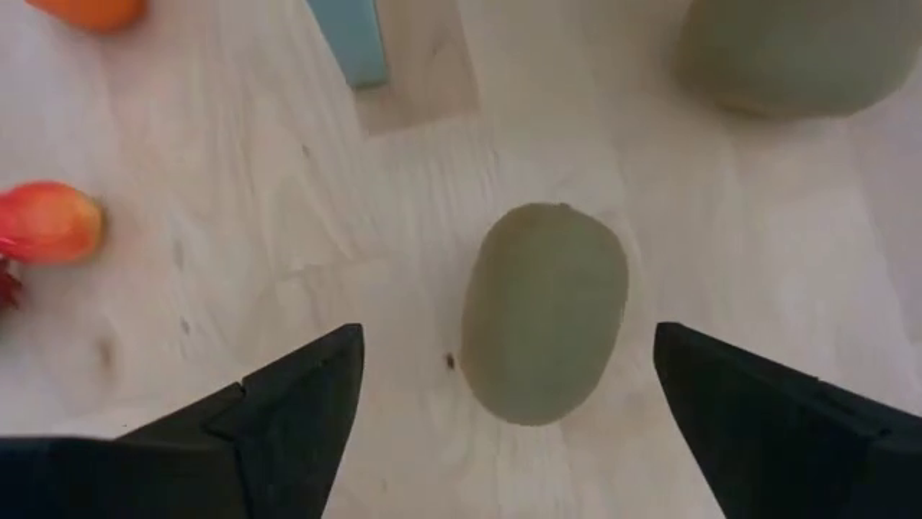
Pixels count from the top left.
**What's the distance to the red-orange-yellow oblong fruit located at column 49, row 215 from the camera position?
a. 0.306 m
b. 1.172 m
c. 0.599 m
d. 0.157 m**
d.

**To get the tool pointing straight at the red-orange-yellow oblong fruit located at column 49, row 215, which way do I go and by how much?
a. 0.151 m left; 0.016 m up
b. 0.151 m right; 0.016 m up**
a.

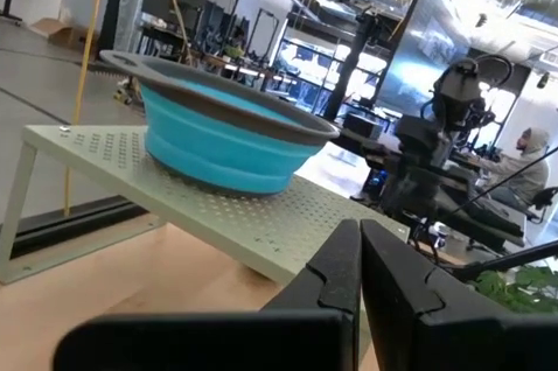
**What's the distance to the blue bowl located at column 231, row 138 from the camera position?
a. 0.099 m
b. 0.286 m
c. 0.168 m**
b.

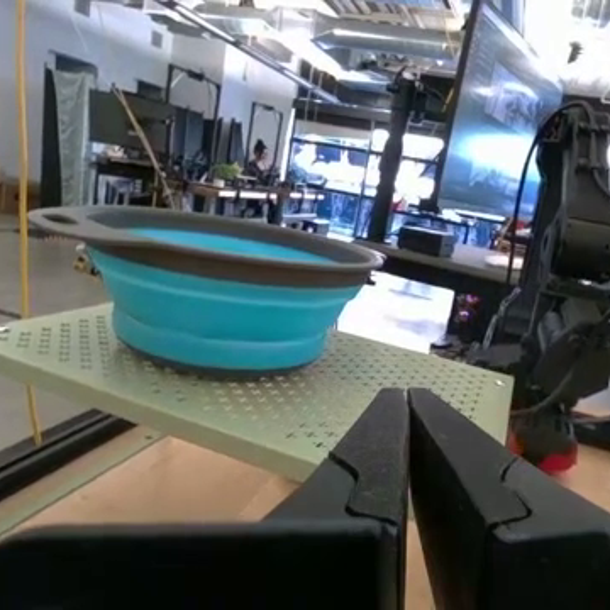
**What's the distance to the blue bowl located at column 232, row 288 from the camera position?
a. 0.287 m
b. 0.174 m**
a.

